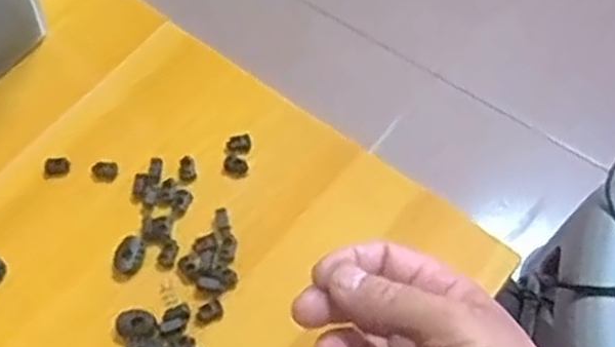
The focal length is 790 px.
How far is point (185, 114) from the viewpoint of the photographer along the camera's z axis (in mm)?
525

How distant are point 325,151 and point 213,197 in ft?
0.25

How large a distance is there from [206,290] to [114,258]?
2.36 inches

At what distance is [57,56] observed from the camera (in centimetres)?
56.6

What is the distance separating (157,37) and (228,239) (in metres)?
0.17

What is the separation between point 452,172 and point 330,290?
0.89m

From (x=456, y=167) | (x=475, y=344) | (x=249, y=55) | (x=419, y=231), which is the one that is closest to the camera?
(x=475, y=344)

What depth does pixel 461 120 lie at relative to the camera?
1151mm

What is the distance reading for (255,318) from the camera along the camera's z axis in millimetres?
458

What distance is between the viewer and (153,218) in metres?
0.49

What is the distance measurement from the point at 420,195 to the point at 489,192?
2.440ft

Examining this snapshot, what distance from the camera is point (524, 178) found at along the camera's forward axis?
44.37 inches

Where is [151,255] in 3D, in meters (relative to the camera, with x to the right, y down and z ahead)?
(-0.094, 0.049, 0.479)

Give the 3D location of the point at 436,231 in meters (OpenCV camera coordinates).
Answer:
(0.076, 0.034, 0.462)

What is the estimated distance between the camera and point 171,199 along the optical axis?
494mm

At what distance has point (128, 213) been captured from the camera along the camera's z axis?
1.630ft

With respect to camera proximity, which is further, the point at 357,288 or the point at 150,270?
the point at 150,270

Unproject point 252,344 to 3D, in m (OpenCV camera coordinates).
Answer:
(-0.031, 0.097, 0.452)

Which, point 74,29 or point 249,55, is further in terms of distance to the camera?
point 249,55

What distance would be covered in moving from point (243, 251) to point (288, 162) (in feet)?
0.21

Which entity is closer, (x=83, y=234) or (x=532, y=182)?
(x=83, y=234)

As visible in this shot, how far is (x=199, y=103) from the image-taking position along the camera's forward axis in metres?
0.53

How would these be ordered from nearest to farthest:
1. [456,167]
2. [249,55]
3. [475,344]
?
[475,344] < [456,167] < [249,55]
